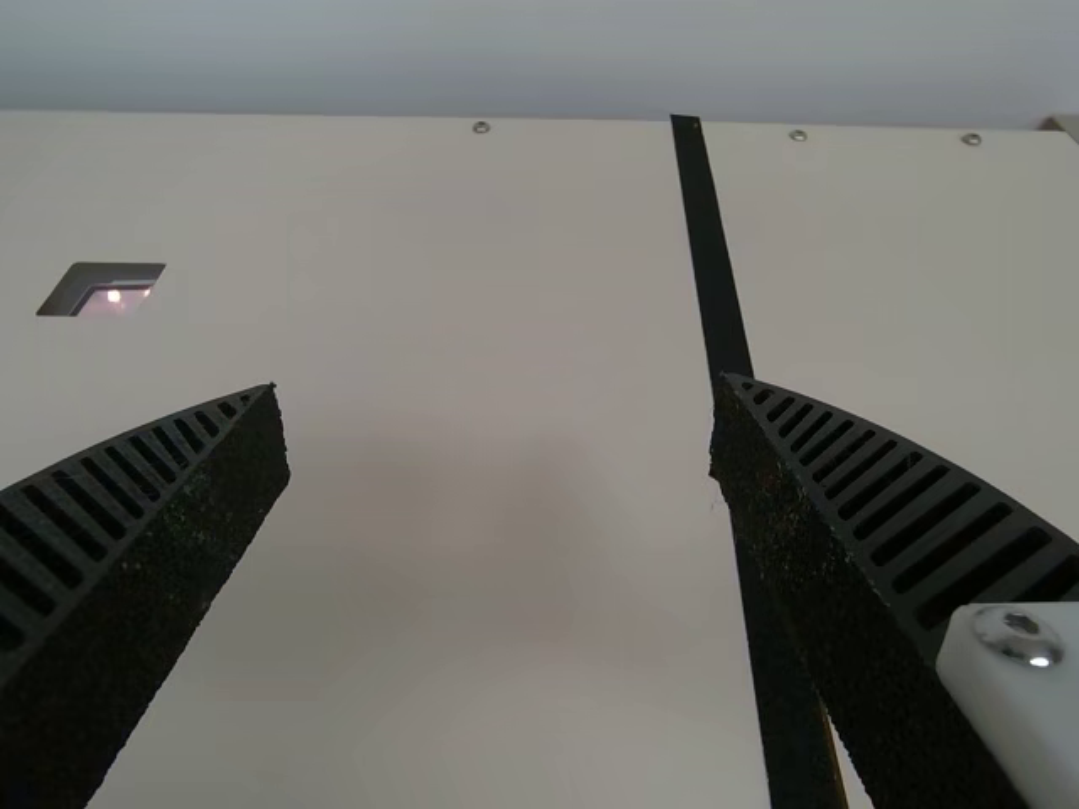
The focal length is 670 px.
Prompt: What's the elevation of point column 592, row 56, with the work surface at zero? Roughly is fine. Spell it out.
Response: Twenty-eight millimetres.

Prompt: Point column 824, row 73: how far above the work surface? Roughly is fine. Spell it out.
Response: Twenty millimetres.

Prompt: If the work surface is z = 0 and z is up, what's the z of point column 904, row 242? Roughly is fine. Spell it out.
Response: Zero millimetres.

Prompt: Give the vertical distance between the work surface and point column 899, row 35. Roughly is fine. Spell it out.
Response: Fifty-one millimetres.

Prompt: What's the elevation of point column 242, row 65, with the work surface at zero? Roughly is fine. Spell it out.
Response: Eighteen millimetres.

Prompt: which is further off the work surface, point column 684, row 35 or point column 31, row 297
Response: Point column 684, row 35.

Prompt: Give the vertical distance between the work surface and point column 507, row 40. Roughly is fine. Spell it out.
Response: Forty millimetres.

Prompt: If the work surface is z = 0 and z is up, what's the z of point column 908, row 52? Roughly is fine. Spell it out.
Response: Forty millimetres.

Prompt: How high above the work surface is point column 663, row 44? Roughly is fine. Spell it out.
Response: Forty millimetres.

